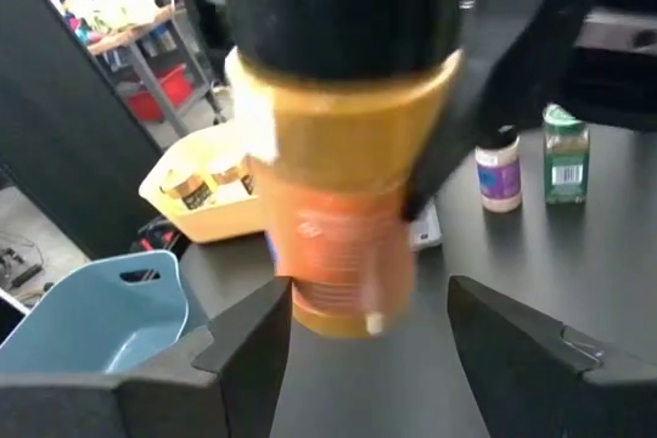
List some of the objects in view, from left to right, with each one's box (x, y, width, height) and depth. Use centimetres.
1. red plastic bin: [127, 64, 65, 58]; 321.4 cm
2. yellow plastic bin: [139, 122, 125, 121]; 58.9 cm
3. small jar: [159, 168, 54, 42]; 59.6 cm
4. small jar: [208, 156, 43, 47]; 56.9 cm

